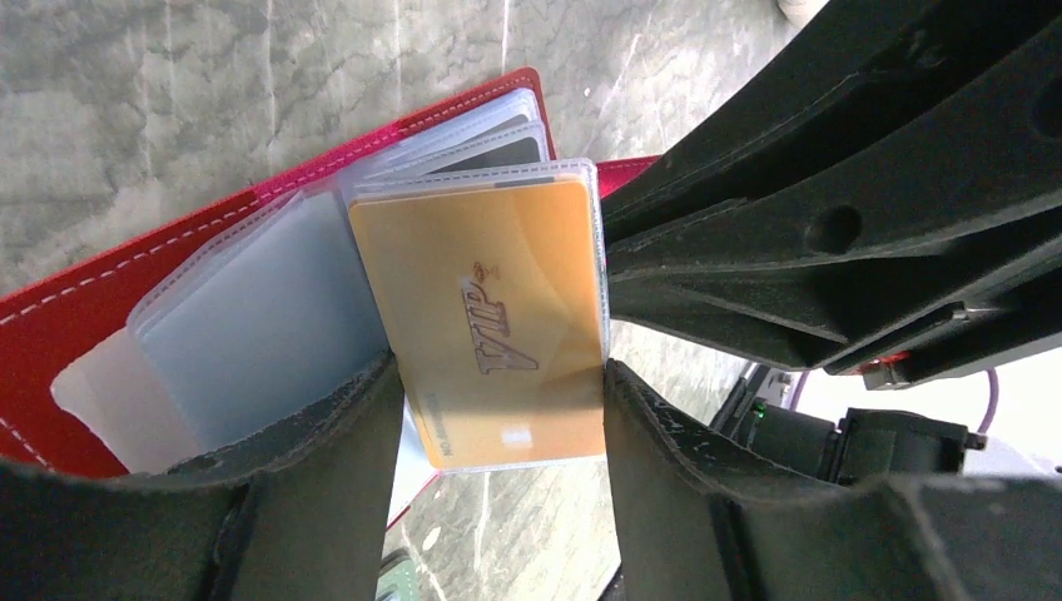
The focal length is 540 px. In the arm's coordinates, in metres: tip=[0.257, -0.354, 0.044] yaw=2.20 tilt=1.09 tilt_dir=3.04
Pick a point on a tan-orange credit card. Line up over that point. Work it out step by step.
Tan-orange credit card: at (477, 256)
Going straight down, the gripper lands at: (507, 367)
Gap right in the picture ~ -0.019 m
Gap up in the picture ~ 0.031 m
Picture right, in the arm's axes = (cos(yaw), sin(yaw)) = (cos(2.20), sin(2.20)) = (-0.589, 0.808)
Picture up, in the arm's axes = (-sin(yaw), cos(yaw)) = (-0.808, -0.589)
Move = gap right * picture right + gap up * picture up = -0.019 * (-0.589, 0.808) + 0.031 * (-0.808, -0.589) = (-0.014, -0.034) m
Target = tip + move = (0.257, -0.354) + (-0.014, -0.034) = (0.243, -0.388) m
Distance to move = sqrt((-0.014)**2 + (-0.034)**2) = 0.037 m
Already lined up (within 0.02 m)? 0.037 >= 0.02, so no
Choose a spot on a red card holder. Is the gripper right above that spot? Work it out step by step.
Red card holder: at (64, 312)
Going straight down, the gripper lands at: (507, 367)
Gap right in the picture ~ -0.087 m
Gap up in the picture ~ 0.024 m
Picture right, in the arm's axes = (cos(yaw), sin(yaw)) = (cos(2.20), sin(2.20)) = (-0.589, 0.808)
Picture up, in the arm's axes = (-sin(yaw), cos(yaw)) = (-0.808, -0.589)
Move = gap right * picture right + gap up * picture up = -0.087 * (-0.589, 0.808) + 0.024 * (-0.808, -0.589) = (0.032, -0.084) m
Target = tip + move = (0.257, -0.354) + (0.032, -0.084) = (0.289, -0.438) m
Distance to move = sqrt(0.032**2 + (-0.084)**2) = 0.090 m
Lined up (within 0.02 m)? 0.090 >= 0.02, so no
